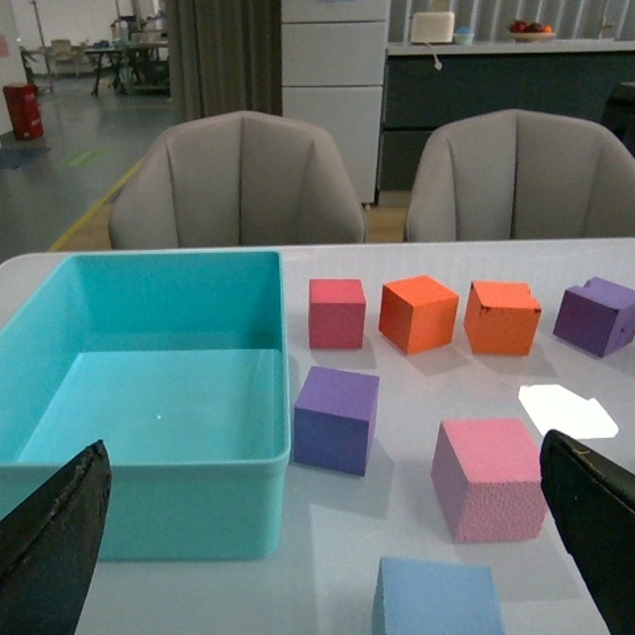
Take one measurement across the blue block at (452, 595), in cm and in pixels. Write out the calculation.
Physical size ≈ 6.1 cm
Opposite edges: (376, 595), (496, 595)
Size in pixels = 496 - 376 = 120 px
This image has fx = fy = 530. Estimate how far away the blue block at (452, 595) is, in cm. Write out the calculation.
Distance = focal length * physical size / size in pixels = 530 * 6.1 / 120 = 26.9 cm
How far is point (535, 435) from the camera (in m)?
0.465
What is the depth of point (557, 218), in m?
1.018
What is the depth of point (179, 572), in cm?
35.6
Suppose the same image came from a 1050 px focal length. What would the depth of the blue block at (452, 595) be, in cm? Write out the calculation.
Distance = focal length * physical size / size in pixels = 1050 * 6.1 / 120 = 53.4 cm
